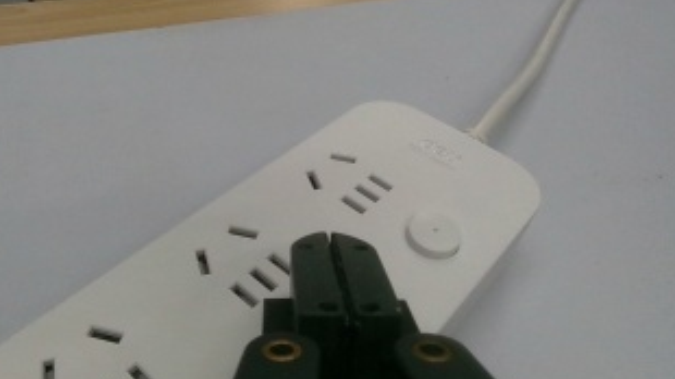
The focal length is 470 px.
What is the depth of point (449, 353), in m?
0.071
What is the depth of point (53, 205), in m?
0.167
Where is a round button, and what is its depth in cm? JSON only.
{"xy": [430, 234], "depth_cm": 12.4}
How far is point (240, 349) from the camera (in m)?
0.101
